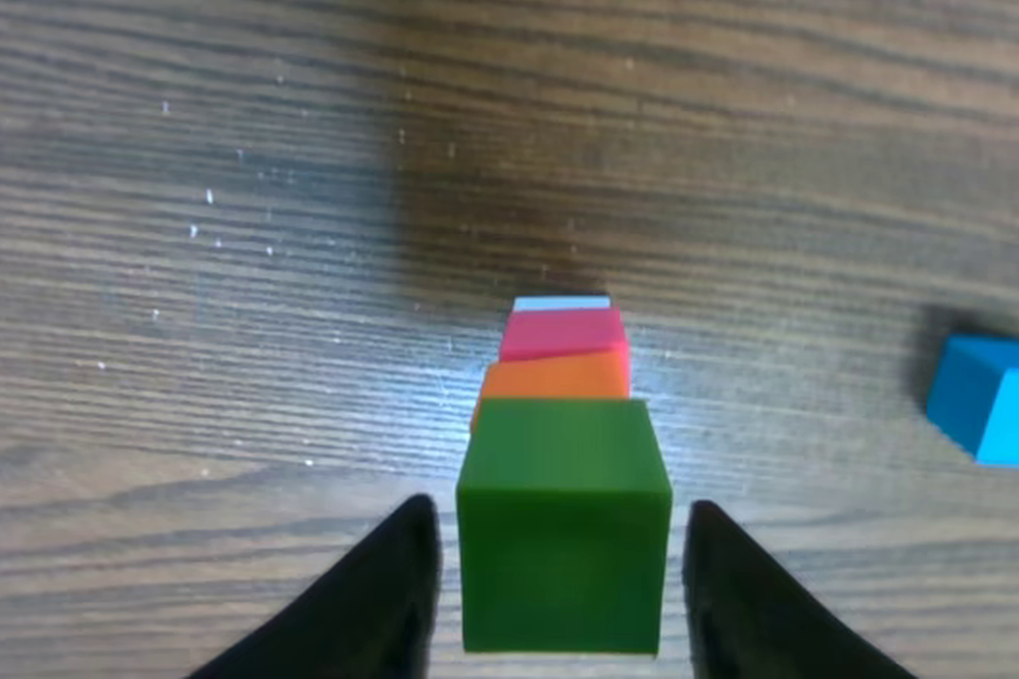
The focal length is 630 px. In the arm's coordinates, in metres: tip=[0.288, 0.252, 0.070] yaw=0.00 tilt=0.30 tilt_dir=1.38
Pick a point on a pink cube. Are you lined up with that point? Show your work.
Pink cube: pixel (563, 334)
Where the gripper would land: (562, 526)
Error right in the picture ≈ 0.001 m
Error up in the picture ≈ 0.020 m
Picture right, in the arm's axes = (cos(yaw), sin(yaw)) = (cos(0.00), sin(0.00)) = (1.000, 0.000)
Picture up, in the arm's axes = (-sin(yaw), cos(yaw)) = (0.000, 1.000)
Move = error right × picture right + error up × picture up = 0.001 × (1.000, 0.000) + 0.020 × (0.000, 1.000) = (0.001, 0.020) m
New position = tip + move = (0.288, 0.252) + (0.001, 0.020) = (0.289, 0.272) m
Length of the move = √(0.001² + 0.020²) = 0.02002 m
Lined up (within 0.02 m)? 0.02002 ≥ 0.02, so no
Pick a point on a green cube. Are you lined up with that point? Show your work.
Green cube: pixel (563, 553)
Where the gripper would land: (562, 526)
Error right in the picture ≈ 0.001 m
Error up in the picture ≈ 0.006 m (measured in the arm's xy plane; from this camera angle, the point appears below the landing spot)
Picture right, in the arm's axes = (cos(yaw), sin(yaw)) = (cos(0.00), sin(0.00)) = (1.000, 0.000)
Picture up, in the arm's axes = (-sin(yaw), cos(yaw)) = (0.000, 1.000)
Move = error right × picture right + error up × picture up = 0.001 × (1.000, 0.000) + 0.006 × (0.000, 1.000) = (0.001, 0.006) m
New position = tip + move = (0.288, 0.252) + (0.001, 0.006) = (0.289, 0.258) m
Length of the move = √(0.001² + 0.006²) = 0.006 m
Lined up (within 0.02 m)? 0.006 < 0.02, so yes
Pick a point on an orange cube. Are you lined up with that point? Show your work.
Orange cube: pixel (555, 378)
Where the gripper would land: (562, 526)
Error right in the picture ≈ -0.001 m
Error up in the picture ≈ 0.018 m
Picture right, in the arm's axes = (cos(yaw), sin(yaw)) = (cos(0.00), sin(0.00)) = (1.000, 0.000)
Picture up, in the arm's axes = (-sin(yaw), cos(yaw)) = (0.000, 1.000)
Move = error right × picture right + error up × picture up = -0.001 × (1.000, 0.000) + 0.018 × (0.000, 1.000) = (-0.001, 0.018) m
New position = tip + move = (0.288, 0.252) + (-0.001, 0.018) = (0.287, 0.270) m
Length of the move = √((-0.001)² + 0.018²) = 0.018 m
Lined up (within 0.02 m)? 0.018 < 0.02, so yes
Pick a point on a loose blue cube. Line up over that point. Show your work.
Loose blue cube: pixel (1018, 399)
Where the gripper would land: (562, 526)
Error right in the picture ≈ 0.114 m
Error up in the picture ≈ -0.006 m (measured in the arm's xy plane; from this camera angle, the point appears above the landing spot)
Picture right, in the arm's axes = (cos(yaw), sin(yaw)) = (cos(0.00), sin(0.00)) = (1.000, 0.000)
Picture up, in the arm's axes = (-sin(yaw), cos(yaw)) = (0.000, 1.000)
Move = error right × picture right + error up × picture up = 0.114 × (1.000, 0.000) + (-0.006) × (0.000, 1.000) = (0.114, -0.006) m
New position = tip + move = (0.288, 0.252) + (0.114, -0.006) = (0.402, 0.246) m
Length of the move = √(0.114² + (-0.006)²) = 0.114 m
Lined up to begin with (within 0.02 m)? 0.114 ≥ 0.02, so no
